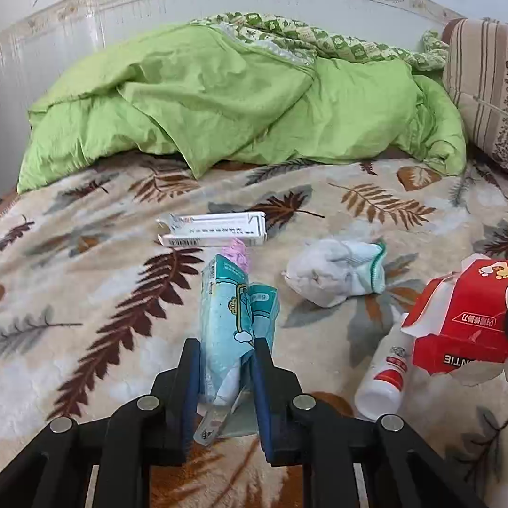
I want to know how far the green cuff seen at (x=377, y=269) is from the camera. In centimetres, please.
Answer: Estimated at 22.9 cm.
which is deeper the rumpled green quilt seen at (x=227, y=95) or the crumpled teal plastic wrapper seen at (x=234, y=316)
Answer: Looks like the rumpled green quilt.
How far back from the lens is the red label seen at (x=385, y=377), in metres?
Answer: 0.142 m or so.
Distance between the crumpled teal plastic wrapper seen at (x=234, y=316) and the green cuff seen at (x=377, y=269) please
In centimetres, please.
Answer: I get 17.0 cm.
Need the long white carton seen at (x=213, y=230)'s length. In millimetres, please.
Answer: 110 mm end to end.
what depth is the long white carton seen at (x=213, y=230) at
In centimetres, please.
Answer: Looks like 31.6 cm.
